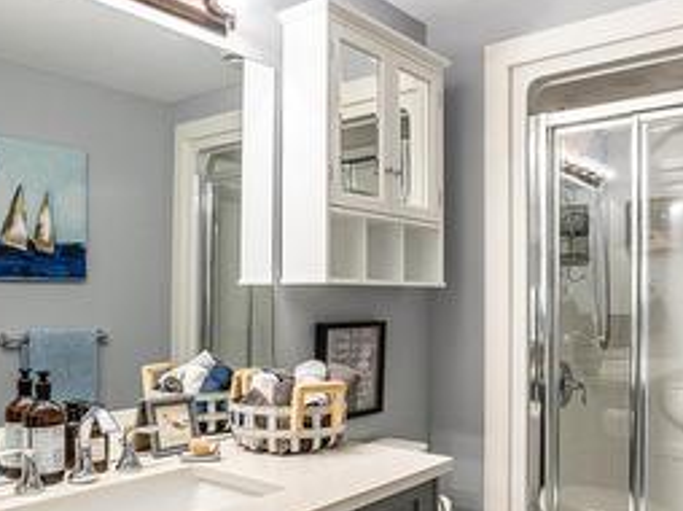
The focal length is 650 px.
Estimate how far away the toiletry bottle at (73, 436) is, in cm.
136.3
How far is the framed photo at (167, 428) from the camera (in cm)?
156.1
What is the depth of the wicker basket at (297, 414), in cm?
165.1
